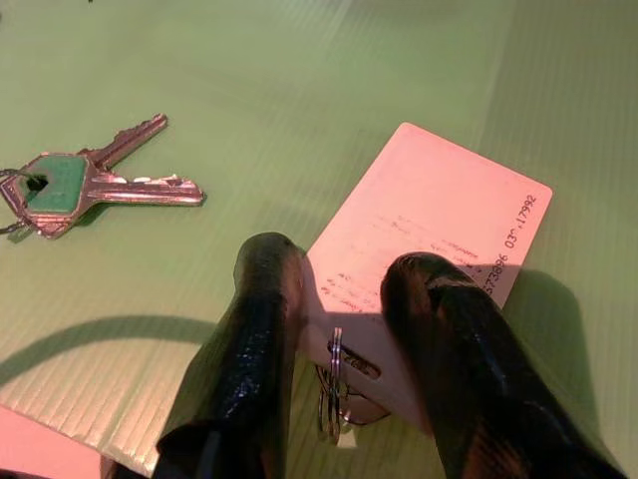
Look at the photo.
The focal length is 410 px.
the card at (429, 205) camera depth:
120mm
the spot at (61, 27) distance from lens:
162mm
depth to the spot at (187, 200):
124mm
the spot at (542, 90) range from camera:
148mm
